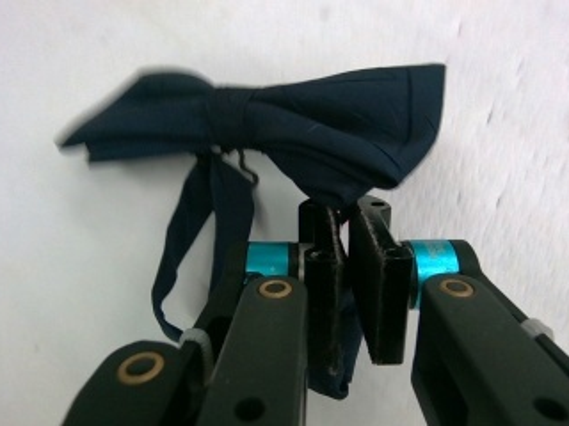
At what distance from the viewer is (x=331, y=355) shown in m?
0.09

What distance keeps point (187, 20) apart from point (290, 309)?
0.15 m

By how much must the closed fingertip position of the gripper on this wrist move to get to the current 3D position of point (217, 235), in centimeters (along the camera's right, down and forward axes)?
(-3.5, -0.1, 1.3)

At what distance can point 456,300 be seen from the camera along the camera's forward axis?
2.59 inches

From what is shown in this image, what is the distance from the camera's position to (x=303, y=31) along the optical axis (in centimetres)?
16.2

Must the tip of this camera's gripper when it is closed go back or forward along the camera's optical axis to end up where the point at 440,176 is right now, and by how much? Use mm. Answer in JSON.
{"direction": "forward", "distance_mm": 24}

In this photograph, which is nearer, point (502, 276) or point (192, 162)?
point (502, 276)

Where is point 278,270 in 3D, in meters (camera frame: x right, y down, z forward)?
(-0.001, 0.013, 0.085)

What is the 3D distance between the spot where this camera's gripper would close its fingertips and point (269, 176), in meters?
0.04

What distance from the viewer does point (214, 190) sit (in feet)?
0.42

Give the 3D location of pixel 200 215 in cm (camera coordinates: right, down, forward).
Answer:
(-2.8, 0.1, 13.1)

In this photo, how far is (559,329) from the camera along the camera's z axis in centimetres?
11.6

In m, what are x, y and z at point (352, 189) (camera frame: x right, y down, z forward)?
(0.018, -0.006, 0.101)

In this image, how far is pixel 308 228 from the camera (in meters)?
0.10

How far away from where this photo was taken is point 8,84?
0.17 m

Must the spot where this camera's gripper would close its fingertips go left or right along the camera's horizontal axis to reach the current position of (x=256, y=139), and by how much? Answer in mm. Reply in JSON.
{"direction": "left", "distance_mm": 21}

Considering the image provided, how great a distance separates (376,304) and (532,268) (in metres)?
0.07

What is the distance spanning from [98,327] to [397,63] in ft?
0.49

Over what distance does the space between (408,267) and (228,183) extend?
0.234 ft

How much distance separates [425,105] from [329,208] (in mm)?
37

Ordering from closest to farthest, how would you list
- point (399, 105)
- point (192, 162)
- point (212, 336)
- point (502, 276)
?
point (212, 336), point (399, 105), point (502, 276), point (192, 162)

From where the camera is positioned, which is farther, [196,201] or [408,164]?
[196,201]

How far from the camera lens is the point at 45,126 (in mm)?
157

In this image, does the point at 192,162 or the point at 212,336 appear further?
the point at 192,162

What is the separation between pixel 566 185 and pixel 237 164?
0.12 meters

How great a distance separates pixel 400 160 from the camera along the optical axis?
3.91 inches

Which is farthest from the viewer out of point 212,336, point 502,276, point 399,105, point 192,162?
point 192,162
